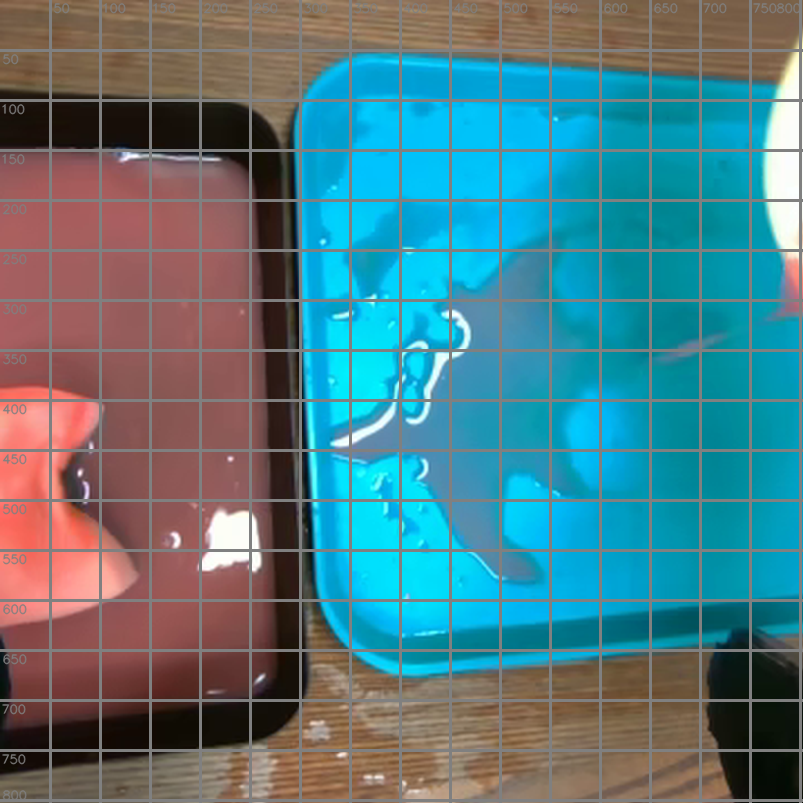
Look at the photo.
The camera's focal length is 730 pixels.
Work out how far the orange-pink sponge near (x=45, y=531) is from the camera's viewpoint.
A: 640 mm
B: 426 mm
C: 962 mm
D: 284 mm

D

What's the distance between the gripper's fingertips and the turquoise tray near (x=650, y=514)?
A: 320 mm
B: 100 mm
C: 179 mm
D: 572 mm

A

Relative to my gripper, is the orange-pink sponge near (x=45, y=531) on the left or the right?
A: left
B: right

A

